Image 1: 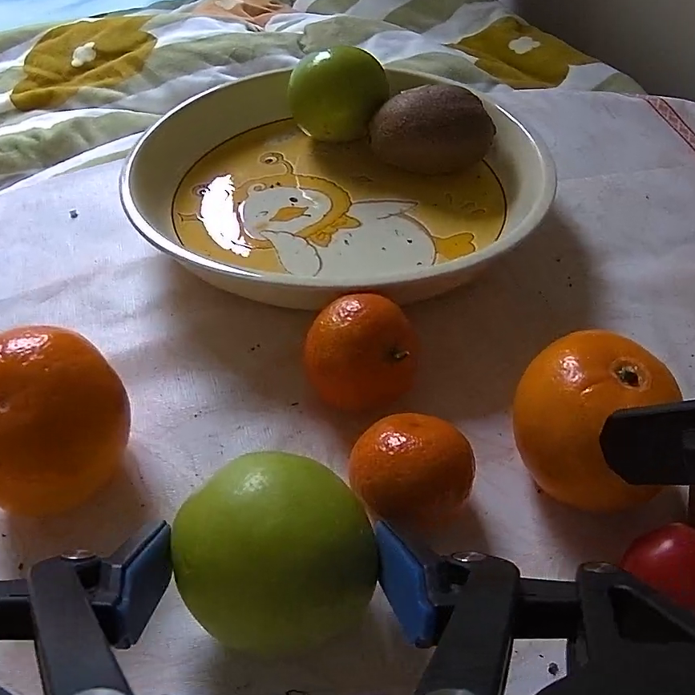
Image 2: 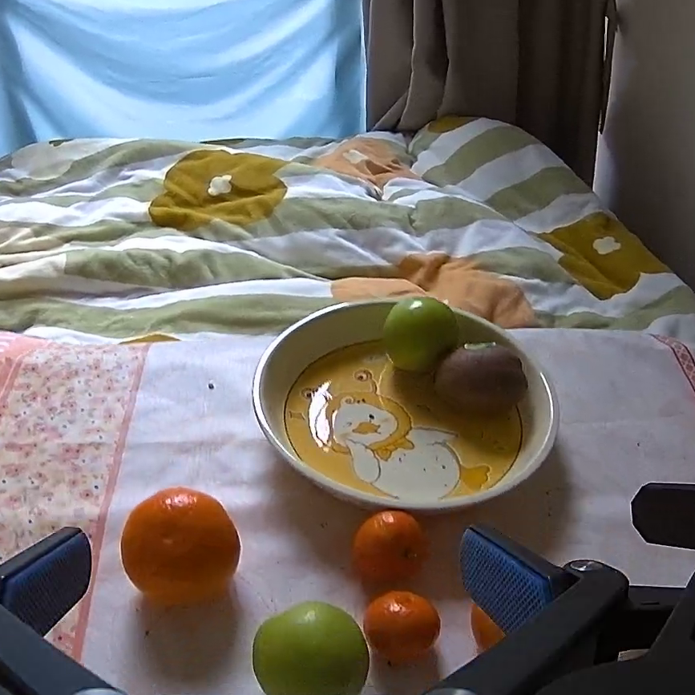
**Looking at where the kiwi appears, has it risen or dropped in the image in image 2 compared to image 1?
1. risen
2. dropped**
2

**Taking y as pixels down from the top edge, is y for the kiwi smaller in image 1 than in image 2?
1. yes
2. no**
1

